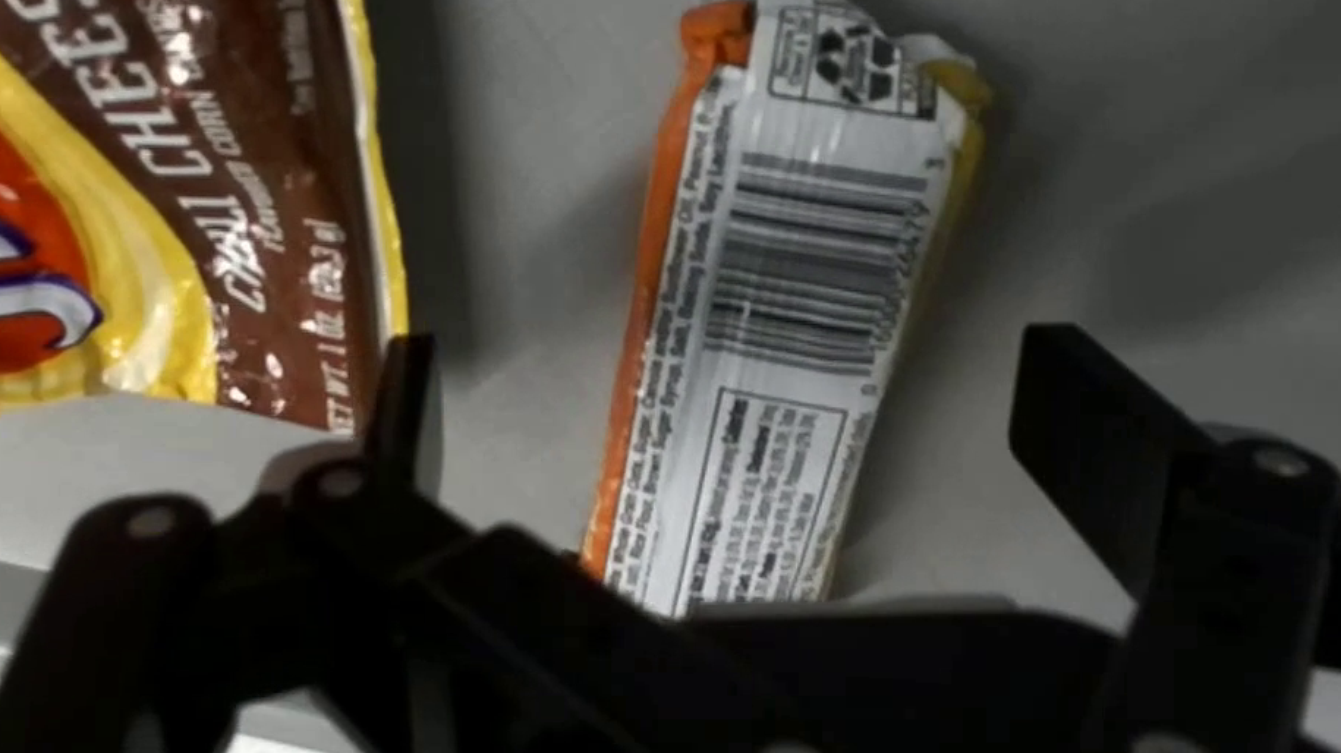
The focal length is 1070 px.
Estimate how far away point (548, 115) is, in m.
0.174
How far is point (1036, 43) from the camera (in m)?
0.159
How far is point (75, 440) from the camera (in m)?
0.222
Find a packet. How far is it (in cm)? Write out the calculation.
Pixel: (819, 132)
Endpoints: (637, 275), (903, 328)
Apparent size = √((903 − 637)² + (328 − 275)²) = 271 px
Physical size ≈ 3.9 cm
Distance from the camera = focal length × physical size ÷ apparent size = 1070 × 3.9 ÷ 271 = 15.4 cm
